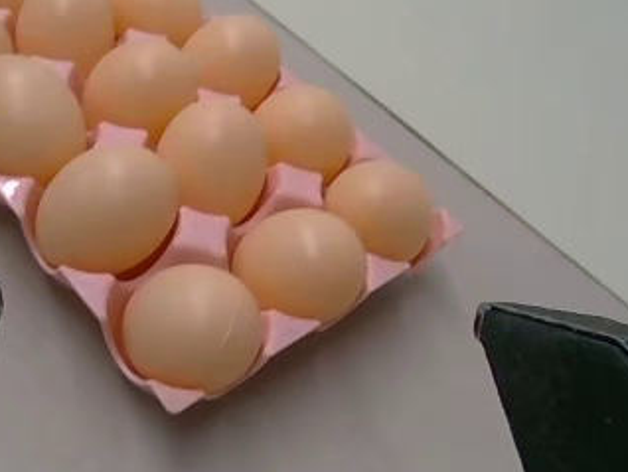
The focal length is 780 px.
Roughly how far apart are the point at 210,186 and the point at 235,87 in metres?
0.065

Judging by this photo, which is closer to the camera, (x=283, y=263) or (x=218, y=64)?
(x=283, y=263)

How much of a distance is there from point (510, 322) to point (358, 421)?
0.161 m

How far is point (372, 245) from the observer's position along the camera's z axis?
272 mm

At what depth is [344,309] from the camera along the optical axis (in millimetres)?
251

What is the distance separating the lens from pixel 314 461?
0.238 metres

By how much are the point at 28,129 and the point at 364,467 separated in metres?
0.152

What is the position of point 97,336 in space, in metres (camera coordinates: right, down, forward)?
(-0.071, 0.033, 0.251)

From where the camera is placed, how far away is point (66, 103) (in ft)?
0.850

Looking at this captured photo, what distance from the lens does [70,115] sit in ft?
0.847

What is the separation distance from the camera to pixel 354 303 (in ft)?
0.836

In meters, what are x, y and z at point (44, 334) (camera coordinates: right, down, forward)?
(-0.088, 0.032, 0.245)

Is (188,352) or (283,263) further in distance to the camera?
(283,263)

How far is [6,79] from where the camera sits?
0.831ft

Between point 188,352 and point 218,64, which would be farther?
point 218,64

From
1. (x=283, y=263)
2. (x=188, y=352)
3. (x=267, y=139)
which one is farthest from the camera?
(x=267, y=139)

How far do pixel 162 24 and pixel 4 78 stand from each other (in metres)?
0.089

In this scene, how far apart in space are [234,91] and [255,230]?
77 mm

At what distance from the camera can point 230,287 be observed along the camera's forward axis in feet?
0.741

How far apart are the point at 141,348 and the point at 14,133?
0.286 ft

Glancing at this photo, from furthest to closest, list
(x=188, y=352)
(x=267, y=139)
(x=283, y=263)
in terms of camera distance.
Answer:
(x=267, y=139) > (x=283, y=263) > (x=188, y=352)

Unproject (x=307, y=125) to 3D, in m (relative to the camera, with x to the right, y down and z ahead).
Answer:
(-0.003, -0.040, 0.291)

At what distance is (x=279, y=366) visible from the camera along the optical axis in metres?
0.263
